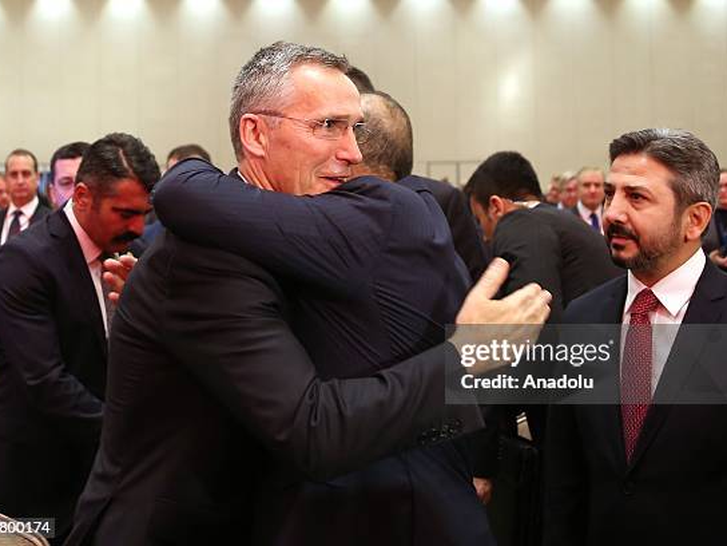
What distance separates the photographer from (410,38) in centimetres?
1496

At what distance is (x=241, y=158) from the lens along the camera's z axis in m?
1.79

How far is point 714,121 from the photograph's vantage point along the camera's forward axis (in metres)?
14.9

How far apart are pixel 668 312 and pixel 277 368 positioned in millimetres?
1216

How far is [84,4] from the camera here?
14557mm

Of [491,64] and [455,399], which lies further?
[491,64]

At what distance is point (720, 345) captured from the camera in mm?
2251

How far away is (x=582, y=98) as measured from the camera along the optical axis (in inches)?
588

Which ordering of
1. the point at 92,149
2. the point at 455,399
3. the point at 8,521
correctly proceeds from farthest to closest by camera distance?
the point at 92,149 > the point at 8,521 > the point at 455,399

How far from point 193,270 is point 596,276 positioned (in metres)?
2.60

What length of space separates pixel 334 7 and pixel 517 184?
1127 cm

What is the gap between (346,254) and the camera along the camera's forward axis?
1.56 m

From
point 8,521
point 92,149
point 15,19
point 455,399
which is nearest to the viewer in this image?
point 455,399

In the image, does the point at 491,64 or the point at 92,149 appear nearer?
the point at 92,149

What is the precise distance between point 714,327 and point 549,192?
388 inches

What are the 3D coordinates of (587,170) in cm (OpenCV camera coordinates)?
(200, -91, 881)

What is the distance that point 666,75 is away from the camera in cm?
1492

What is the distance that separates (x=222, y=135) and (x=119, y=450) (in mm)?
13368

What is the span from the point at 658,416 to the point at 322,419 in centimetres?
106

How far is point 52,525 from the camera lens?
2.80m

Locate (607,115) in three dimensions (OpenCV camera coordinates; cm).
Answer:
(371, -239, 1497)

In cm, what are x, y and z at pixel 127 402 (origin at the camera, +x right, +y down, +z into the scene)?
(-40, 22, 168)

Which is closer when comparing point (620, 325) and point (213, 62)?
point (620, 325)
